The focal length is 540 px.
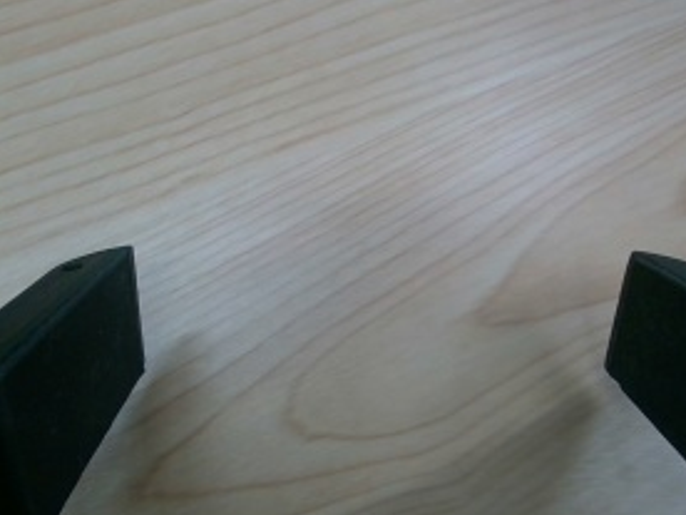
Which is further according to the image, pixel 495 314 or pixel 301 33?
pixel 301 33

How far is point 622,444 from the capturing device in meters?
0.10

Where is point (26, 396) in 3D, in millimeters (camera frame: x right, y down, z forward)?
(-37, 16, 62)

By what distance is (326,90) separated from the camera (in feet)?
0.44

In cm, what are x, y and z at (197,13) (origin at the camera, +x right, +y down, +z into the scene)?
(-4.0, -6.6, 14.5)

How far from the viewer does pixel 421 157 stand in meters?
0.13

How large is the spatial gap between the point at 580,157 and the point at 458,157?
0.03m

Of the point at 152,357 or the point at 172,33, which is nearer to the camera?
the point at 152,357

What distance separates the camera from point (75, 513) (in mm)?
93

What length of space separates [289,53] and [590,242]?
8.6 cm

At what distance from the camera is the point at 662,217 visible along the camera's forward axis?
122 mm

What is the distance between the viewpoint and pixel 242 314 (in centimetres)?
10.9

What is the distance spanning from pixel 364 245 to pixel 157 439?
0.06 meters

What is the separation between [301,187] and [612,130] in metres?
0.08

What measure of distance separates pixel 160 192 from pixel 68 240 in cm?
2.2

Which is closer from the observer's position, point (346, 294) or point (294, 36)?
point (346, 294)

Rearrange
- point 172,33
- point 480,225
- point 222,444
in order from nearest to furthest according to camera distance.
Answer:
point 222,444 < point 480,225 < point 172,33

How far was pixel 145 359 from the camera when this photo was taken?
0.348 feet

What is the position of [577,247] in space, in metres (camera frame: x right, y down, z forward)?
(0.051, -0.002, 0.118)

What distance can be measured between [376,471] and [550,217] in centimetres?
6.6

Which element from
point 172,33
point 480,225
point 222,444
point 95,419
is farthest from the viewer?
point 172,33

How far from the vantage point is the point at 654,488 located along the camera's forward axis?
0.323 ft

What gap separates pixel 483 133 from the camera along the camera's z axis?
0.13m
